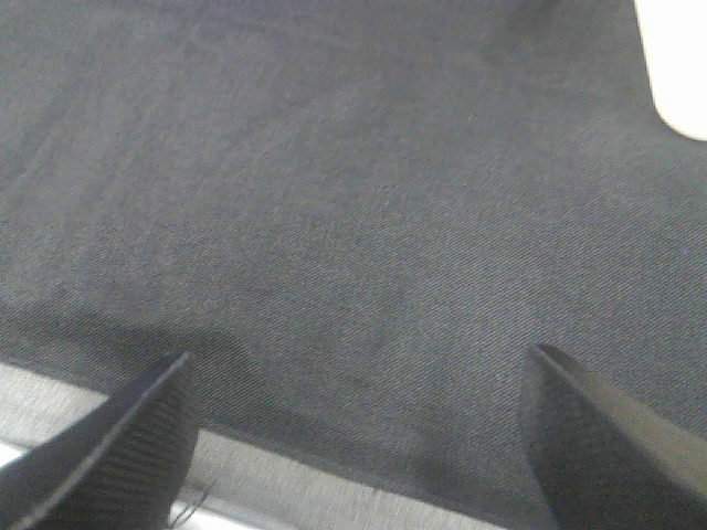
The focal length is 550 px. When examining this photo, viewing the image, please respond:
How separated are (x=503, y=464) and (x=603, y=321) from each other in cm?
10.4

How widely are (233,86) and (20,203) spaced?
162 mm

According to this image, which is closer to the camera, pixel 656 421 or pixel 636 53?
pixel 656 421

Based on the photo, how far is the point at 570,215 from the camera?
1.169ft

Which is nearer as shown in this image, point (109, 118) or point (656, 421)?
point (656, 421)

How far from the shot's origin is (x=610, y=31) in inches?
15.89

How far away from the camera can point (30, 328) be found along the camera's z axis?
340 mm

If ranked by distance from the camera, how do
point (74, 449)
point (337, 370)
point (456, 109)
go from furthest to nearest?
point (456, 109) > point (337, 370) > point (74, 449)

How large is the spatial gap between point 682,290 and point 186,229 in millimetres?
310

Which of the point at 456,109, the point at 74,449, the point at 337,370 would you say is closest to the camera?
the point at 74,449

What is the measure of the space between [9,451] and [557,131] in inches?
15.34

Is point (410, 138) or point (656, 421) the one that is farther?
point (410, 138)

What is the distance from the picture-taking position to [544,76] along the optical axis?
39.3cm

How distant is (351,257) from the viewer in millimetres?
350

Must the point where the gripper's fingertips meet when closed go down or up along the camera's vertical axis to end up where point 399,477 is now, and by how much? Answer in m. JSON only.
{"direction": "down", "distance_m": 0.096}

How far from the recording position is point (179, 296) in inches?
13.55

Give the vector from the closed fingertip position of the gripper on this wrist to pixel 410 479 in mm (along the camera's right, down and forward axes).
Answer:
(31, 97, 184)

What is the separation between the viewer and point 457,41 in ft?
1.33

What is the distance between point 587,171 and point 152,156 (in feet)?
0.95

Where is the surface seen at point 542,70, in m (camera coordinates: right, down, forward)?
(0.134, -0.125, 0.394)

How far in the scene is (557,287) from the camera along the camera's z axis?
34.0cm

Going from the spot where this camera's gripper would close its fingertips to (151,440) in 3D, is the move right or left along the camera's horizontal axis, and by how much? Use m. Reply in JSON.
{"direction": "left", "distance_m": 0.035}

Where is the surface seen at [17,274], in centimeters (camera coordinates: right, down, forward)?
(-21.2, 1.8, 35.2)

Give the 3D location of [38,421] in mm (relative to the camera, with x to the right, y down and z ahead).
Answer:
(-181, 101, 321)

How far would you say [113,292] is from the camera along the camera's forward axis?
0.35 metres

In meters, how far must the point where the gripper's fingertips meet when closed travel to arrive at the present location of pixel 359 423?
0.21

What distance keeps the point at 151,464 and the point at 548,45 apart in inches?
15.60
